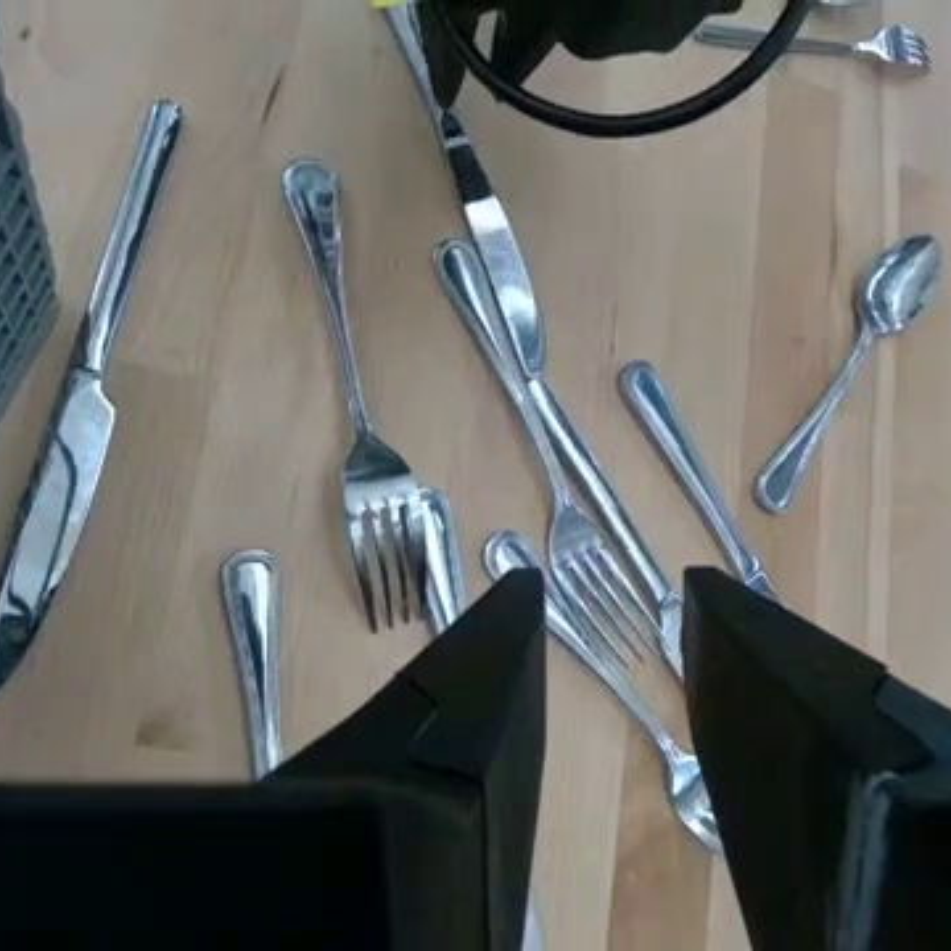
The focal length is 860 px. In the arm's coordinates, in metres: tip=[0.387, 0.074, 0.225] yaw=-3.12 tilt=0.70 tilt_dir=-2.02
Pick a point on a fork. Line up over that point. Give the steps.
Fork: pixel (384, 492)
Going straight down, the gripper lands at: (339, 660)
Offset right in the image ≈ 0.009 m
Offset up in the image ≈ 0.060 m
Image right, in the arm's axes = (cos(yaw), sin(yaw)) = (cos(-3.12), sin(-3.12)) = (-1.000, -0.022)
Image up, in the arm's axes = (-sin(yaw), cos(yaw)) = (0.022, -1.000)
Move = offset right * image right + offset up * image up = 0.009 * (-1.000, -0.022) + 0.060 * (0.022, -1.000) = (-0.008, -0.060) m
Target = tip + move = (0.387, 0.074) + (-0.008, -0.060) = (0.379, 0.014) m
Distance to move = sqrt((-0.008)^2 + (-0.060)^2) = 0.061 m
Already lined up (within 0.02 m)? 0.061 >= 0.02, so no
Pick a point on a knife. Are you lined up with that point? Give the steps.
Knife: pixel (85, 418)
Going straight down, the gripper lands at: (339, 660)
Offset right in the image ≈ -0.093 m
Offset up in the image ≈ 0.080 m
Image right, in the arm's axes = (cos(yaw), sin(yaw)) = (cos(-3.12), sin(-3.12)) = (-1.000, -0.022)
Image up, in the arm's axes = (-sin(yaw), cos(yaw)) = (0.022, -1.000)
Move = offset right * image right + offset up * image up = -0.093 * (-1.000, -0.022) + 0.080 * (0.022, -1.000) = (0.095, -0.078) m
Target = tip + move = (0.387, 0.074) + (0.095, -0.078) = (0.482, -0.004) m
Distance to move = sqrt(0.095^2 + (-0.078)^2) = 0.123 m
Lined up (within 0.02 m)? 0.123 >= 0.02, so no
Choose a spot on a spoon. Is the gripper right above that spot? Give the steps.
Spoon: pixel (899, 281)
Going straight down, the gripper lands at: (339, 660)
Offset right in the image ≈ 0.275 m
Offset up in the image ≈ 0.197 m
Image right, in the arm's axes = (cos(yaw), sin(yaw)) = (cos(-3.12), sin(-3.12)) = (-1.000, -0.022)
Image up, in the arm's axes = (-sin(yaw), cos(yaw)) = (0.022, -1.000)
Move = offset right * image right + offset up * image up = 0.275 * (-1.000, -0.022) + 0.197 * (0.022, -1.000) = (-0.271, -0.203) m
Target = tip + move = (0.387, 0.074) + (-0.271, -0.203) = (0.116, -0.129) m
Distance to move = sqrt((-0.271)^2 + (-0.203)^2) = 0.339 m
Lined up (within 0.02 m)? 0.339 >= 0.02, so no
